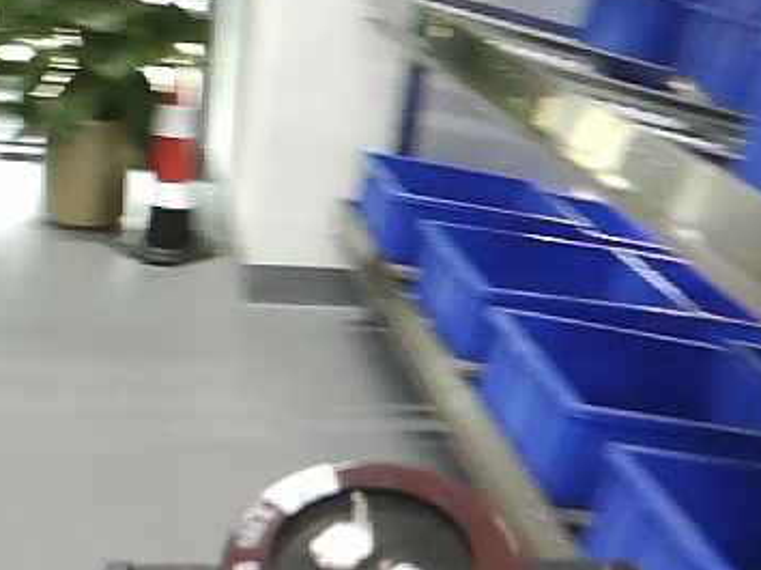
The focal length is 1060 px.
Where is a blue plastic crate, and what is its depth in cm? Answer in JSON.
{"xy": [394, 207], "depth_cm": 214.9}
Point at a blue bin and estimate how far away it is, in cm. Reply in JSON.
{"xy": [665, 394], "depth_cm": 179.2}
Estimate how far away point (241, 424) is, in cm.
219.4
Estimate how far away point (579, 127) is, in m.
1.36
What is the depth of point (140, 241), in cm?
288.3
